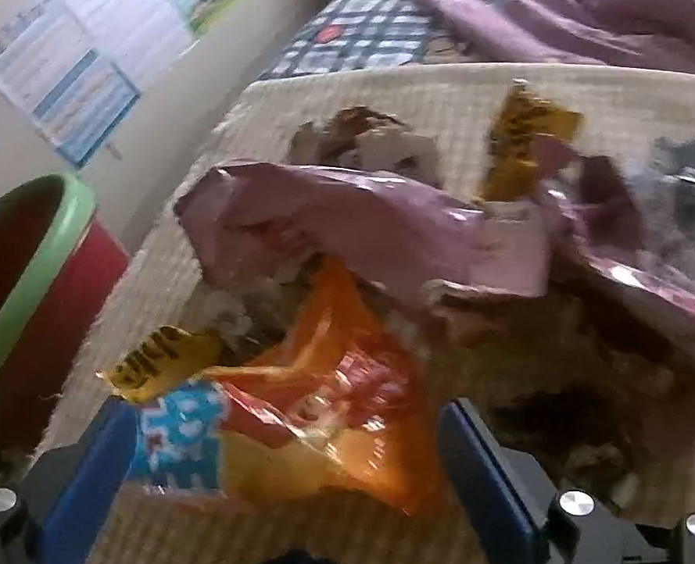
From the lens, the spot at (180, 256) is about 31.2 cm away.
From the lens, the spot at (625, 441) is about 12.9 cm away.
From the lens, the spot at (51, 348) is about 27.3 cm away.
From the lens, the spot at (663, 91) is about 24.5 cm away.
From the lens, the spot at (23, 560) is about 5.4 cm away.
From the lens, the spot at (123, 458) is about 9.3 cm away.
